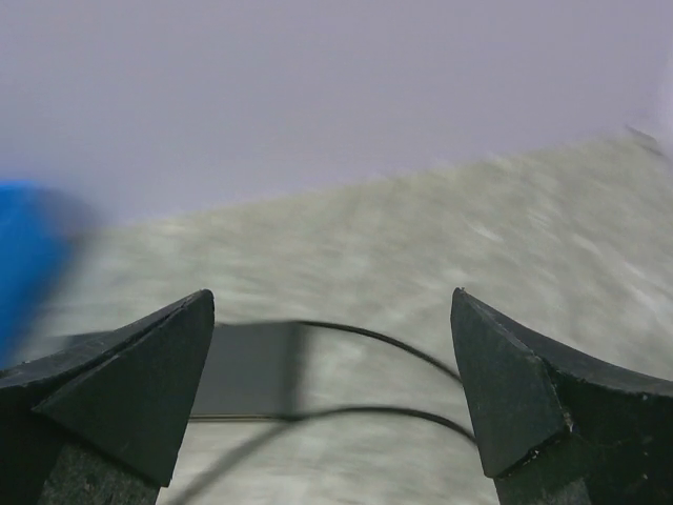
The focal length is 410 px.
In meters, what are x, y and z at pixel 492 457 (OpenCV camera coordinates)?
(0.038, 0.054, 0.106)

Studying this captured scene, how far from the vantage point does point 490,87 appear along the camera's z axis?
501 millimetres

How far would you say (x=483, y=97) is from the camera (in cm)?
50.9

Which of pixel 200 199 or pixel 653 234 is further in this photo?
pixel 200 199

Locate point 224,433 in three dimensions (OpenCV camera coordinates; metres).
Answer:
(-0.119, 0.183, 0.408)

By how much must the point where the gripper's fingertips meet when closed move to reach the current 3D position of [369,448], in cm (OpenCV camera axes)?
(2.8, 15.7, 21.5)

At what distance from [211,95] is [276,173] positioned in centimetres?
13.7

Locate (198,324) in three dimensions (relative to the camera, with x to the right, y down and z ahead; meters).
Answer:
(-0.047, 0.024, 0.134)

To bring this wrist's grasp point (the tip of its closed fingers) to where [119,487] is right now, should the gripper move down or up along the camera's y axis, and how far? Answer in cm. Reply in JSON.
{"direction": "down", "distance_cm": 3.3}

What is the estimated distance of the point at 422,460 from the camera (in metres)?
0.348

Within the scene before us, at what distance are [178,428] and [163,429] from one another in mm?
10

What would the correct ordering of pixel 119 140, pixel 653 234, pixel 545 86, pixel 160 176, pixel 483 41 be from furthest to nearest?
pixel 160 176
pixel 119 140
pixel 545 86
pixel 483 41
pixel 653 234

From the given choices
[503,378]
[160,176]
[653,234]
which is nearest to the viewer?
[503,378]

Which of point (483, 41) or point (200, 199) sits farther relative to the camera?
point (200, 199)

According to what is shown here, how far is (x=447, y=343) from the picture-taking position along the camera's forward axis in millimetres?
410

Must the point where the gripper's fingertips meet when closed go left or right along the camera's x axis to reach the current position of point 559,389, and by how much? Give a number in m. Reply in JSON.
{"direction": "right", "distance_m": 0.044}

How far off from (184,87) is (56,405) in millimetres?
534

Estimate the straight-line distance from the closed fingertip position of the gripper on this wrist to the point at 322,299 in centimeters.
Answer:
34.0

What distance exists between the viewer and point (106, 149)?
603mm

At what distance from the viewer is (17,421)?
6.2 cm

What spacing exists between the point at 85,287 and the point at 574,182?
695 millimetres

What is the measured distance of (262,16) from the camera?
457mm

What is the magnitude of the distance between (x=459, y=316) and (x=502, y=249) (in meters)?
0.359

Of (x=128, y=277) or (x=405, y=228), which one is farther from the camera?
(x=128, y=277)

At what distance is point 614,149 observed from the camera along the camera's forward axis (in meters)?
0.522

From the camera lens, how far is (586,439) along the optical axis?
0.213 ft

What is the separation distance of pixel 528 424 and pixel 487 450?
1.24 inches
